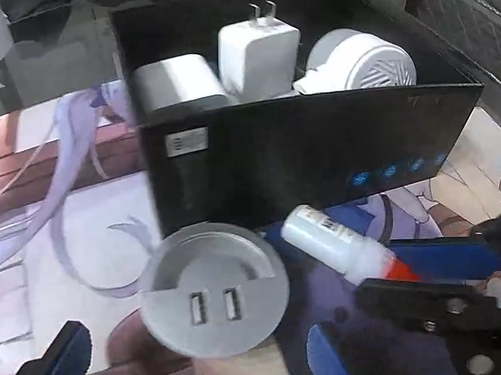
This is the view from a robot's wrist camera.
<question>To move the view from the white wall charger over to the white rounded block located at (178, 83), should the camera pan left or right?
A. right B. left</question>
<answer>B.</answer>
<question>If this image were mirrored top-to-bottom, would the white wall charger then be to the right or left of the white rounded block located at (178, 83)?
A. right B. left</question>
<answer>A.</answer>
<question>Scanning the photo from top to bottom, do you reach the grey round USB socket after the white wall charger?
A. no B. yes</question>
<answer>B.</answer>
